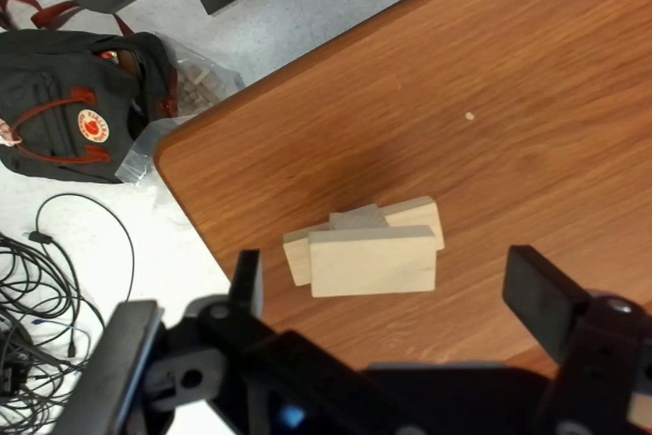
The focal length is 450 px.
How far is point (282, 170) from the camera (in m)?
0.280
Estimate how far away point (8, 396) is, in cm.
111.7
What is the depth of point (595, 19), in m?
0.254
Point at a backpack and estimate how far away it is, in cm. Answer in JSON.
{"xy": [72, 88], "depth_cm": 77.1}
